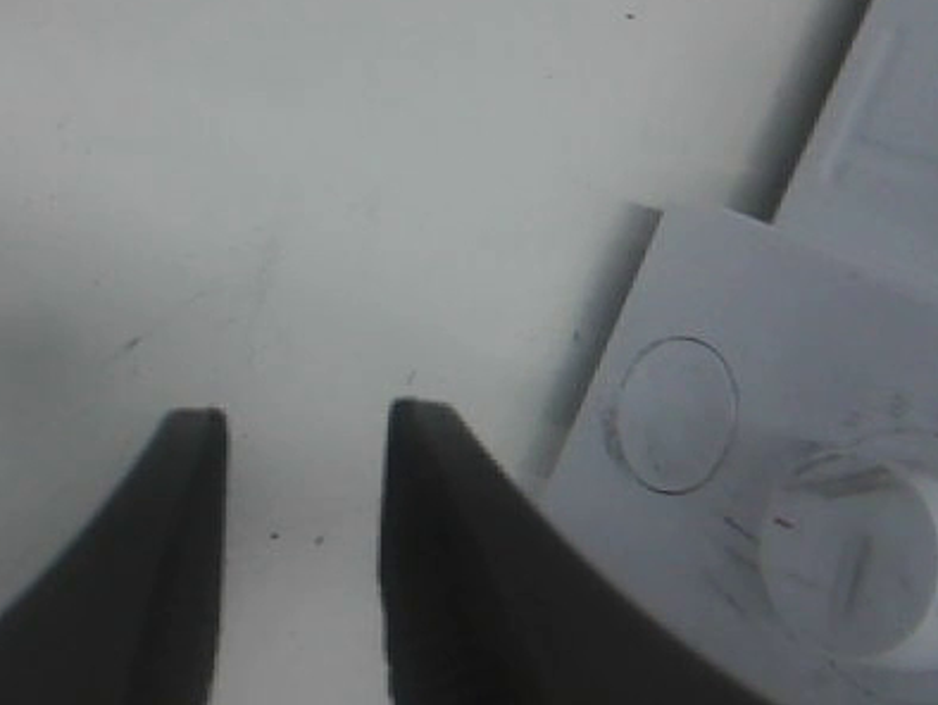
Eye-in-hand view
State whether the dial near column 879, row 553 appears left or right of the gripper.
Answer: Right
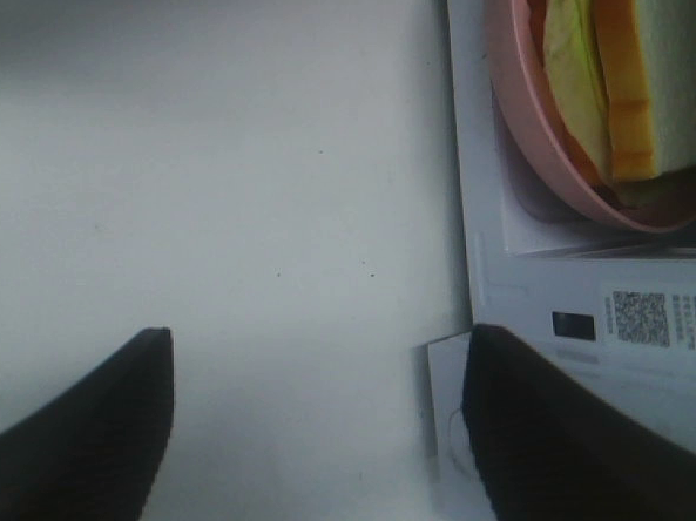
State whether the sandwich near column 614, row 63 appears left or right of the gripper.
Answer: Right
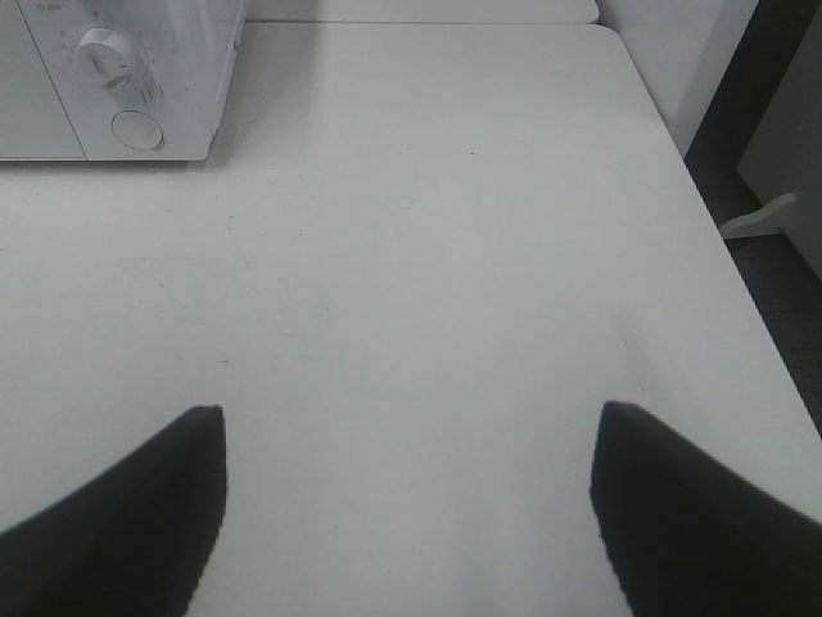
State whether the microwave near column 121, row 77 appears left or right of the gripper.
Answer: Left
